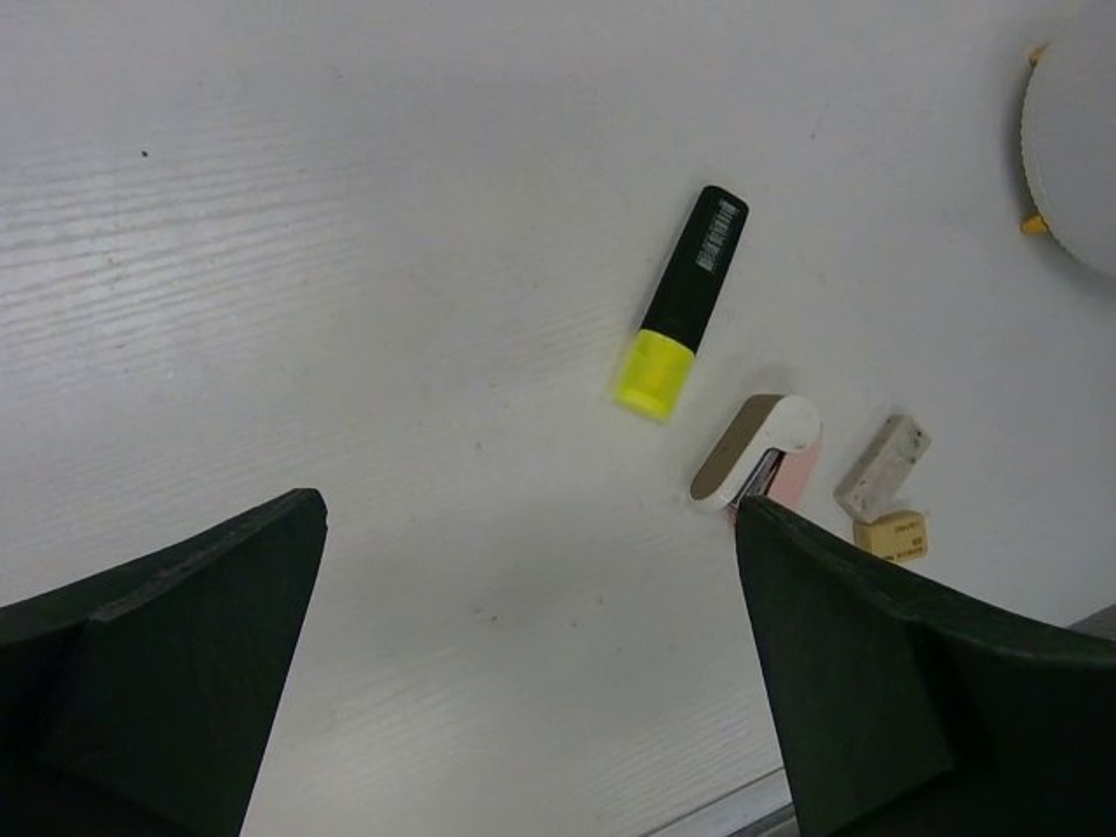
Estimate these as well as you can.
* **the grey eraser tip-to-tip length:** 0.06 m.
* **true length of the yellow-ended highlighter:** 0.10 m.
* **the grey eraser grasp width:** 0.02 m.
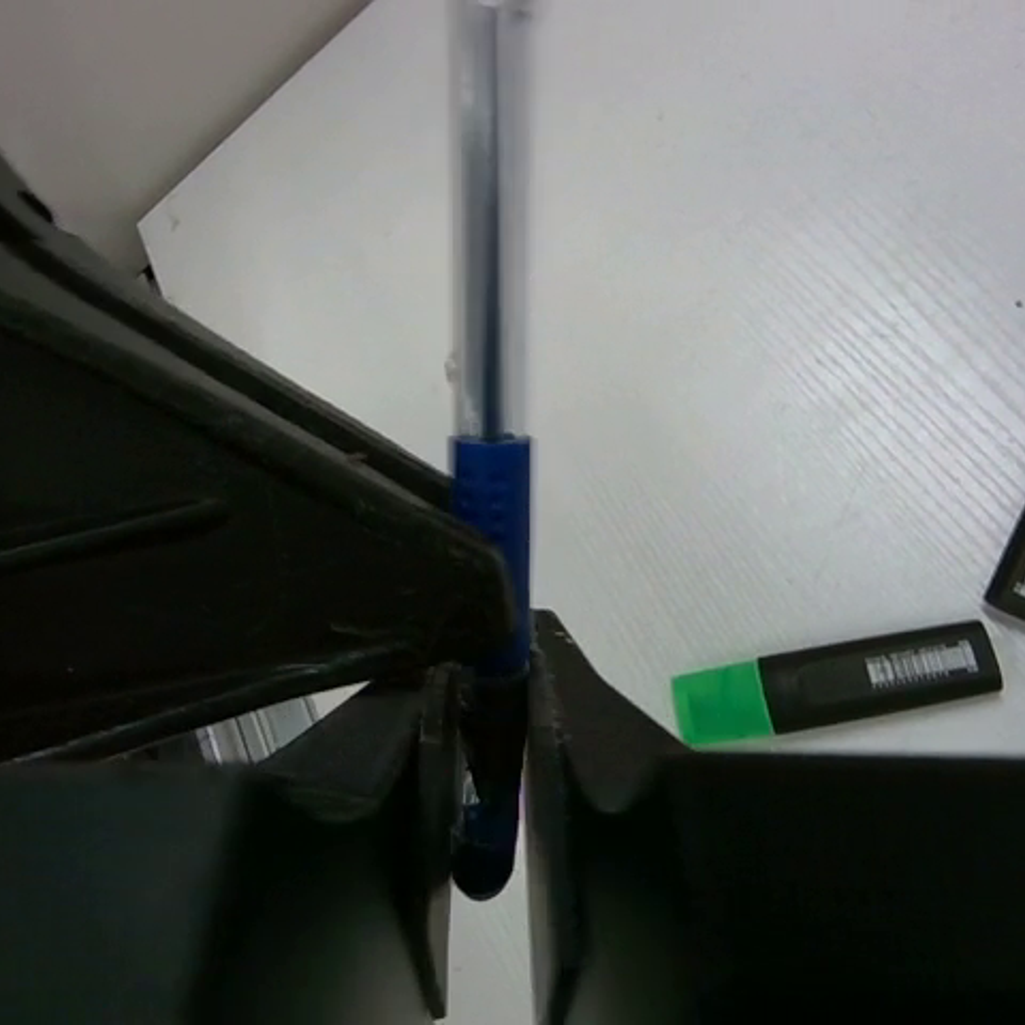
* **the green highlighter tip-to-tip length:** 0.10 m.
